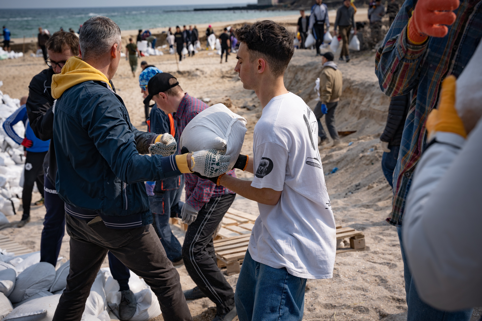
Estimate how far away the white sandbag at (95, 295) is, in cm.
280.7
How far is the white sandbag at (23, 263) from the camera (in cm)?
333.4
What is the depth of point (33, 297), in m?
2.828
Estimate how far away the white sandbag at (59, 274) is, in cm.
302.0
